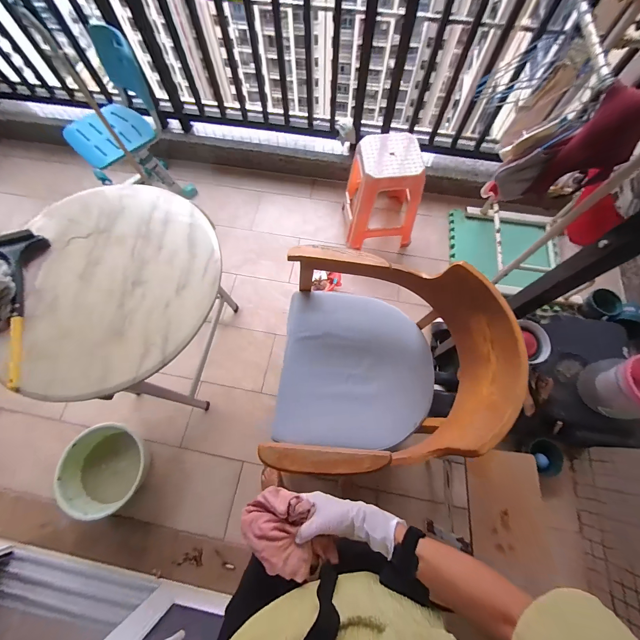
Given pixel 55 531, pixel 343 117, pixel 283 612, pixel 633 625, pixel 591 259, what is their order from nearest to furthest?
pixel 283 612 < pixel 591 259 < pixel 633 625 < pixel 55 531 < pixel 343 117

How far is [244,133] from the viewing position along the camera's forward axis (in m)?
1.971

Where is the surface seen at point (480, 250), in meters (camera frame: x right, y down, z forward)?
(0.766, -0.333, 1.396)

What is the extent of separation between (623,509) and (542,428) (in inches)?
12.16

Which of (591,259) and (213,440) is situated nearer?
(591,259)

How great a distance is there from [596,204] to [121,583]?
7.143 feet

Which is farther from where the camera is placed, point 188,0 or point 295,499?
point 188,0

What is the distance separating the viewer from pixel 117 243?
88.4 centimetres

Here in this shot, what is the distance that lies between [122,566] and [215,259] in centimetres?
130.6

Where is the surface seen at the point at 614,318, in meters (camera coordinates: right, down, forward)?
(1.292, -0.005, 1.282)

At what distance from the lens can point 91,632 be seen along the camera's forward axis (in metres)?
0.964

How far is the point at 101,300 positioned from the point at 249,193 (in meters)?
1.285

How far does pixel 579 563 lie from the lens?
1.068m

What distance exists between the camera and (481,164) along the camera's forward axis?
1533 mm

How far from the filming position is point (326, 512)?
47.7 centimetres

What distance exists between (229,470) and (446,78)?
2.014m

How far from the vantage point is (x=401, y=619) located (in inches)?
14.80

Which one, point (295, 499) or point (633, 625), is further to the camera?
point (633, 625)

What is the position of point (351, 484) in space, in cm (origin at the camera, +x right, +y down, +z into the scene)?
(12.8, 66.6, 118.4)

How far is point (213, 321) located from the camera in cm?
132.6

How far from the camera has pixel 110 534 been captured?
1.199 m

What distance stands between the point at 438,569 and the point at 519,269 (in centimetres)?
116.4

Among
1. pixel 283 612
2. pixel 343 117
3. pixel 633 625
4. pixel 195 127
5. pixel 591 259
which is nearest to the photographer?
pixel 283 612
